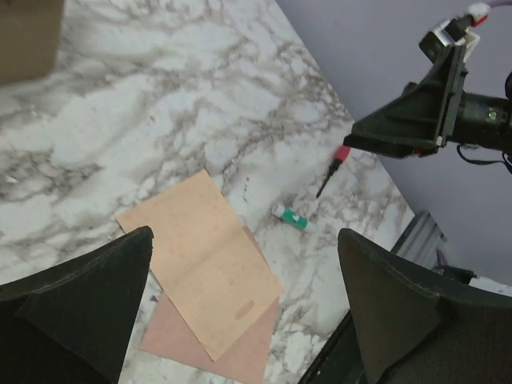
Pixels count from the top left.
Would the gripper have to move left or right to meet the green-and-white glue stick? right
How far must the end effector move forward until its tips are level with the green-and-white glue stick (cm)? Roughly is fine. 21
